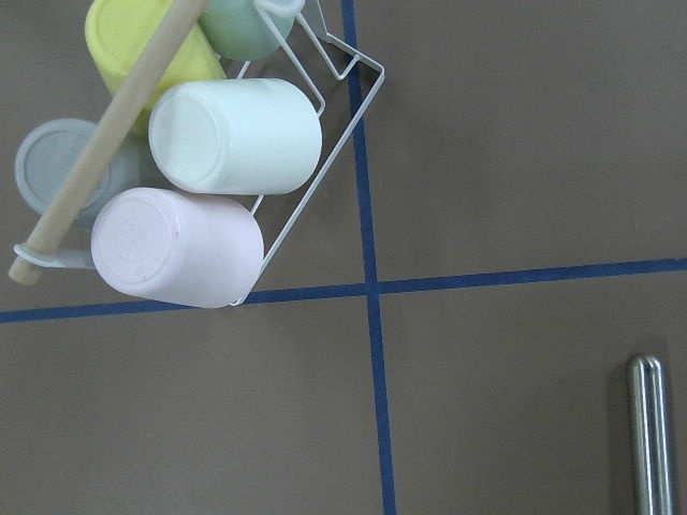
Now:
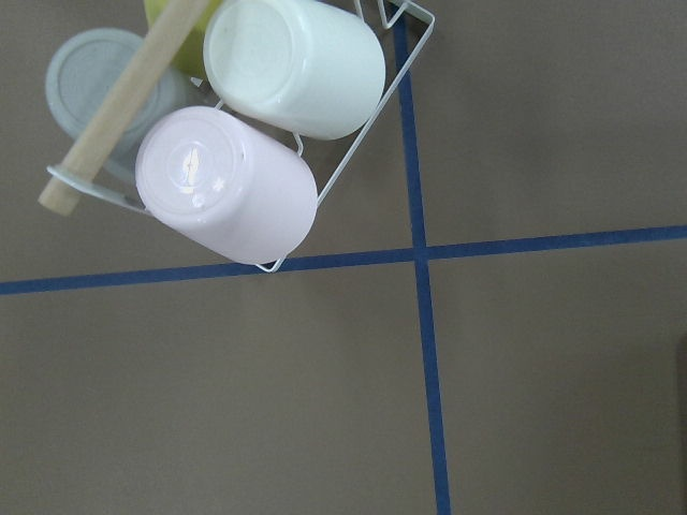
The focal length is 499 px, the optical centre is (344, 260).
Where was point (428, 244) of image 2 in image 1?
[379, 279]
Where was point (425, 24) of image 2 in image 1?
[377, 72]
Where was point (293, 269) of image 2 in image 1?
[257, 302]
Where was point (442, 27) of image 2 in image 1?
[393, 75]
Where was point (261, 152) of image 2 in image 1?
[197, 226]
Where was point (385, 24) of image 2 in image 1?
[338, 76]
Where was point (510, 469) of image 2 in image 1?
[453, 486]
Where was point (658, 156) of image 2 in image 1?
[594, 197]
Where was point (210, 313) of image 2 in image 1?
[183, 341]
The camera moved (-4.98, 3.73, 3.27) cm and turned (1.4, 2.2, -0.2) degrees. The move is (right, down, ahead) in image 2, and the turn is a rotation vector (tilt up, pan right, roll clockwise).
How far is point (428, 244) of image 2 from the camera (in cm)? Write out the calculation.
Same point in image 1: (379, 279)
Lens distortion: small
Without the rotation = (379, 279) rotated by (-1.4, -2.2, 0.2) degrees = (360, 291)
Shift in x = 360 - 428 = -68 px
Pixels from centre = 360 - 344 = 16 px
Depth = (focal length * move right - pixels from centre * move ahead) / shift = (499 * (-4.98) - 16 * 3.27) / (-68) = (-2485.02 - 52.32) / (-68) = -2537.34 / (-68) = 37.3 cm
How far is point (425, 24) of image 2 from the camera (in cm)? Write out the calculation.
Same point in image 1: (377, 72)
Lens distortion: small
Without the rotation = (377, 72) rotated by (-1.4, -2.2, 0.2) degrees = (358, 86)
Shift in x = 358 - 425 = -67 px
Pixels from centre = 358 - 344 = 14 px
Depth = (focal length * move right - pixels from centre * move ahead) / shift = (499 * (-4.98) - 14 * 3.27) / (-67) = (-2485.02 - 45.78) / (-67) = -2530.8 / (-67) = 37.8 cm
